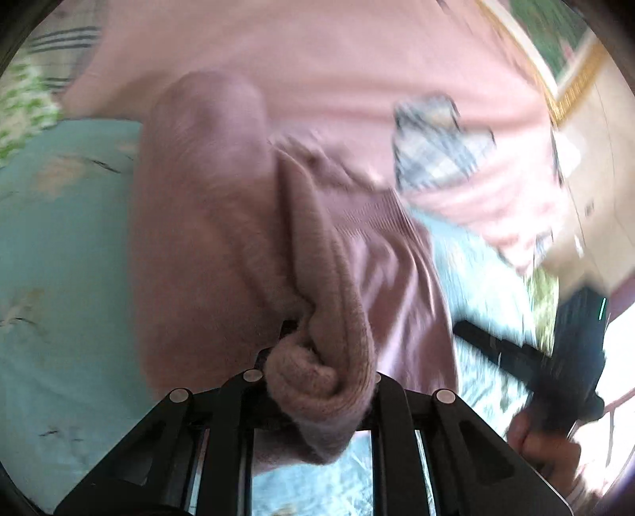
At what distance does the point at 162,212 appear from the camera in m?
0.123

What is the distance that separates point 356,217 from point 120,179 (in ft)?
0.850

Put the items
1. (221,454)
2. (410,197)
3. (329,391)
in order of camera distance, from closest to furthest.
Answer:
(221,454) < (329,391) < (410,197)

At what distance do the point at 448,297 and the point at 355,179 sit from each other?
0.675 feet

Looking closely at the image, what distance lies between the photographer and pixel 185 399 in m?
0.064

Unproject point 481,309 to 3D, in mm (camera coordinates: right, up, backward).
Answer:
(273, -71, -329)

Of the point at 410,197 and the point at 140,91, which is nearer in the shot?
the point at 140,91

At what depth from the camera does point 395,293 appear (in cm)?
22.8

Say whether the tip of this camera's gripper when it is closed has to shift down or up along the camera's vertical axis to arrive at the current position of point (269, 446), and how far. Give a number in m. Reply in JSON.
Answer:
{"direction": "down", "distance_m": 0.039}

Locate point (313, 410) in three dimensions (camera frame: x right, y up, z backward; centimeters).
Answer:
(0.0, -4.1, -6.1)

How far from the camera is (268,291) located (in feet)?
0.370

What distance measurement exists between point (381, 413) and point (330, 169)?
0.866 feet

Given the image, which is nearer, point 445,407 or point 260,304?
point 445,407

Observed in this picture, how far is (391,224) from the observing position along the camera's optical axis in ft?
0.918

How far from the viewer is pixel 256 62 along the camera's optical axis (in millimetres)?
174

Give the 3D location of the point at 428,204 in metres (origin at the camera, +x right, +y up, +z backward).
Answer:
(0.205, 0.112, -0.397)

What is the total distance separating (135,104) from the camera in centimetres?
20.9

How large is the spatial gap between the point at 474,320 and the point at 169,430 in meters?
0.385

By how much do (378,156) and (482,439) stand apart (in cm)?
36.2

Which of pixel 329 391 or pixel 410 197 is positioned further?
pixel 410 197

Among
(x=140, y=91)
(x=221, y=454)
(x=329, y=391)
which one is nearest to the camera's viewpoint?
(x=221, y=454)

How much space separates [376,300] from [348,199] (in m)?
0.120

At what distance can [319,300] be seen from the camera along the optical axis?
0.096m

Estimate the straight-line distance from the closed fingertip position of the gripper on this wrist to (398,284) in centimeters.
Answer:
13.5

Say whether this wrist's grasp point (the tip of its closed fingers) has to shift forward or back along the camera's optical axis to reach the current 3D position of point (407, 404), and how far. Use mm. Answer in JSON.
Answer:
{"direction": "back", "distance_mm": 68}

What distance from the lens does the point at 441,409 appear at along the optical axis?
59mm

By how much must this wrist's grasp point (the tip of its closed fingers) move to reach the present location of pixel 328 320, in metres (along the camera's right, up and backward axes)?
(0.005, 0.015, 0.044)
